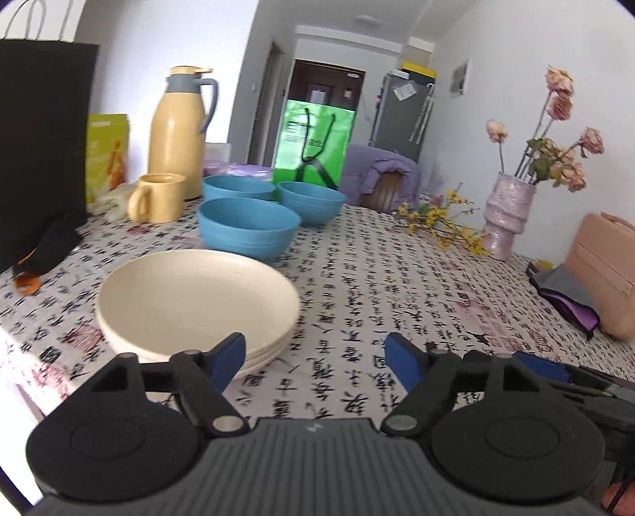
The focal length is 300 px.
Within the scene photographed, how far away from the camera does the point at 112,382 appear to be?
0.235 feet

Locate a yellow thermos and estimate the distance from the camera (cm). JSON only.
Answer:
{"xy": [179, 131], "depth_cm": 55.9}

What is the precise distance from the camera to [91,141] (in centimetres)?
42.2

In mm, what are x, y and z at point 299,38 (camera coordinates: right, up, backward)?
(-299, 3893, -4031)

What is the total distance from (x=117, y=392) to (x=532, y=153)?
0.829 m

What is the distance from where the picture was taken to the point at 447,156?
7.343 ft

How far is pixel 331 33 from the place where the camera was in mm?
3731

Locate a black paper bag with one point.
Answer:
(40, 151)

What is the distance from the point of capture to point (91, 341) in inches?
8.70

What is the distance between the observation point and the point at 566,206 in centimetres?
81.1

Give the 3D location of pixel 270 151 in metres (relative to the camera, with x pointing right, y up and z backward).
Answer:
(-0.733, 1.812, -4.508)

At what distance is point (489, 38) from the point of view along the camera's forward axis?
1.424 metres

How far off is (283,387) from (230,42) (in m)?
3.230

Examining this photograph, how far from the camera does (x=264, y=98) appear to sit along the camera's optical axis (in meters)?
3.809

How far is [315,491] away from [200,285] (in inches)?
12.64

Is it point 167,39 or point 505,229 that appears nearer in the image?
point 505,229

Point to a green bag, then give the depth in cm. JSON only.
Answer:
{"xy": [314, 139], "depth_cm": 71.0}

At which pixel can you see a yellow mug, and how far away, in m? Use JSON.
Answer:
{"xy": [159, 199], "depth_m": 0.478}

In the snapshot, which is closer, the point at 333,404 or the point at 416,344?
the point at 333,404

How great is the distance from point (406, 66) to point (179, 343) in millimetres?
3711

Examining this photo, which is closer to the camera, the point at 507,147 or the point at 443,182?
the point at 507,147
